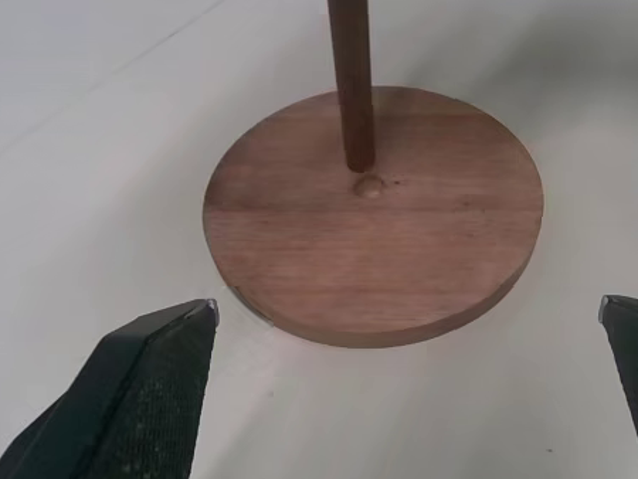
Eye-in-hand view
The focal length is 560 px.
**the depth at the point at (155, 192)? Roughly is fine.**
0.26 meters

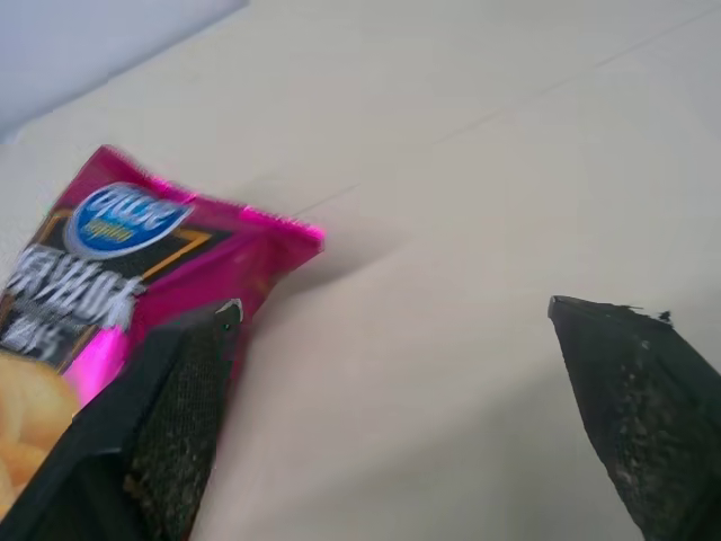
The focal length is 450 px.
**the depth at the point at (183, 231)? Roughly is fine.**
0.19 meters

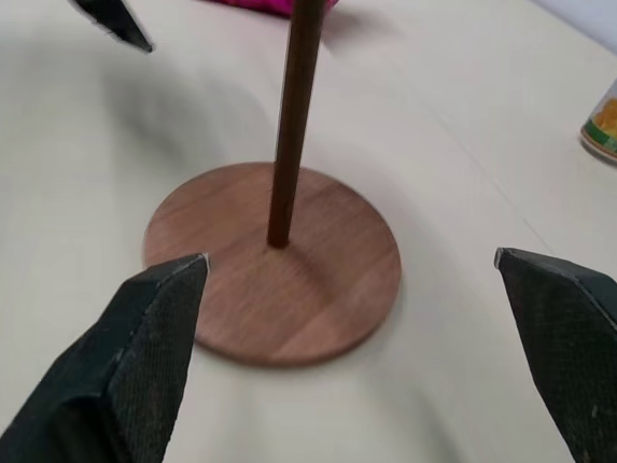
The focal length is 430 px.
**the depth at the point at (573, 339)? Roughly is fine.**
0.07 meters

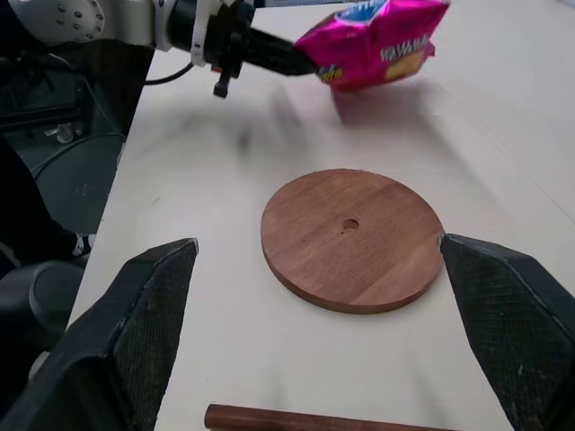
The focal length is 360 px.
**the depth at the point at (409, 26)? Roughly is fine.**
0.33 meters

